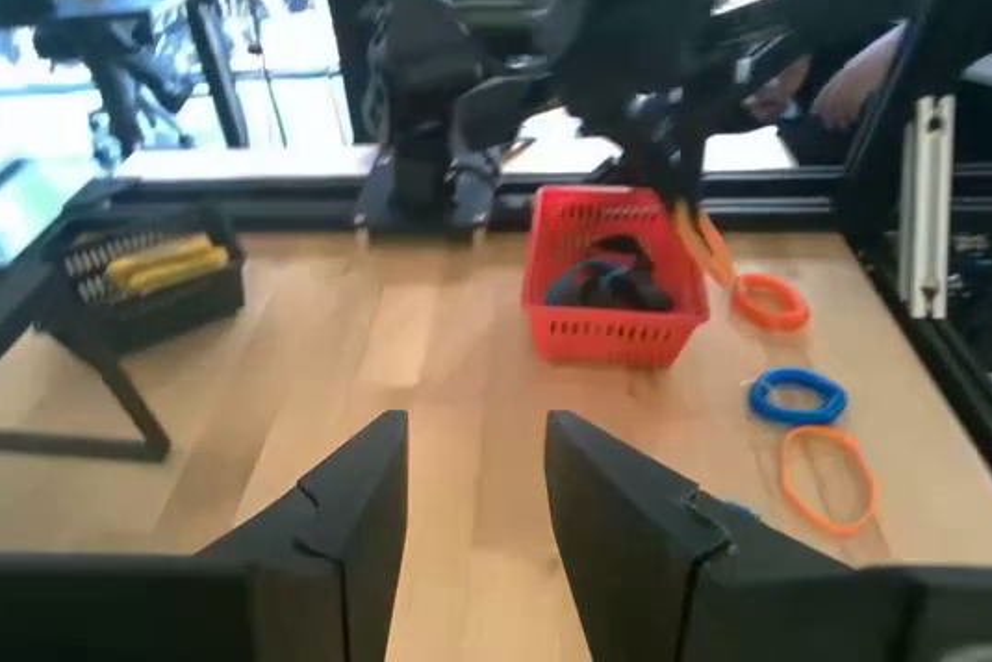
Prompt: Report the distance the red basket at (x=581, y=214) lies ahead of the fingertips along the gripper's heading. No need to be exact.
Response: 39 cm

Prompt: Is the gripper more to the left than the red basket at (x=581, y=214) is? Write 1 for yes and 0 for no.
Response: 1

